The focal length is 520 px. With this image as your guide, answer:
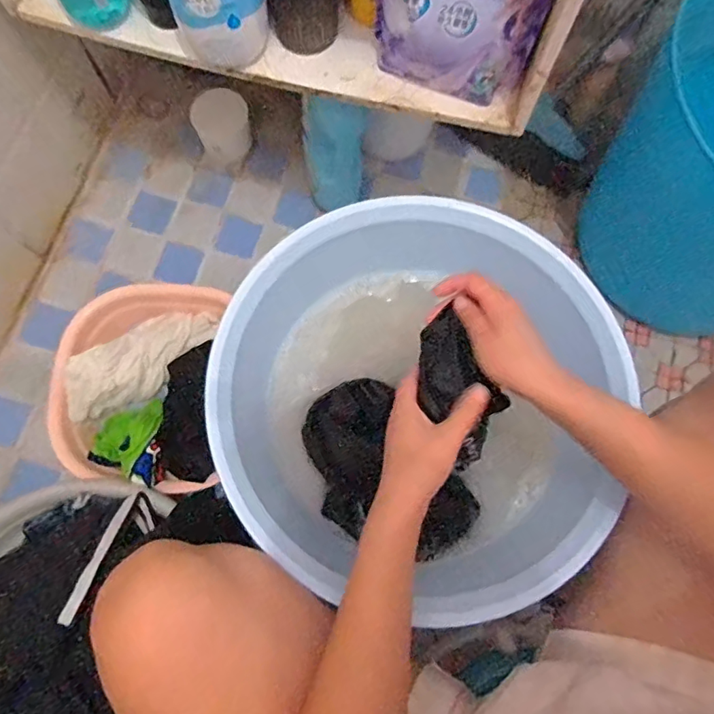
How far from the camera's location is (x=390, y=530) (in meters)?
0.390

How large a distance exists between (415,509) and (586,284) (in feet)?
0.939

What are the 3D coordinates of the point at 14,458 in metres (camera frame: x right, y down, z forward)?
(-0.481, 0.143, 0.729)

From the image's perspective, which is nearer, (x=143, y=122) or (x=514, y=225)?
(x=514, y=225)

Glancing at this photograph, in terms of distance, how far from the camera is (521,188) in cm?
92.2

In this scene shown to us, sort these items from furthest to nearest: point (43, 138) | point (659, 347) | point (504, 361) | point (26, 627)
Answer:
point (659, 347) → point (43, 138) → point (26, 627) → point (504, 361)

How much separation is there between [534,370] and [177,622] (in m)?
0.315

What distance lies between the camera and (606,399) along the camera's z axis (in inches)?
15.53

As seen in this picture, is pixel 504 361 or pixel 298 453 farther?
pixel 298 453

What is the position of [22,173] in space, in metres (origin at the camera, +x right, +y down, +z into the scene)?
(-0.471, -0.258, 0.727)

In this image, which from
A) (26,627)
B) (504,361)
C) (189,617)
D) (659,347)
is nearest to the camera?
(189,617)

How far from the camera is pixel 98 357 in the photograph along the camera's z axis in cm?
69.7

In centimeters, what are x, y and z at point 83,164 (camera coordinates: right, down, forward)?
(-44.3, -31.2, 84.0)

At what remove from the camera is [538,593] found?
0.429 metres

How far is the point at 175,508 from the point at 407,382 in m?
0.345

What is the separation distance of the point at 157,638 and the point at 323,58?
0.552m

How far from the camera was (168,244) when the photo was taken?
843 millimetres

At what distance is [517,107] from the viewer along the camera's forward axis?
519 mm

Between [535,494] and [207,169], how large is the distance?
0.727m

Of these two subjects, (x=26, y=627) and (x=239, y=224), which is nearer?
(x=26, y=627)

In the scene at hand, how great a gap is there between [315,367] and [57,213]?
538 mm

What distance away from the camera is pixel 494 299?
43.6 cm

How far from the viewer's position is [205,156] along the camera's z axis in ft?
2.901
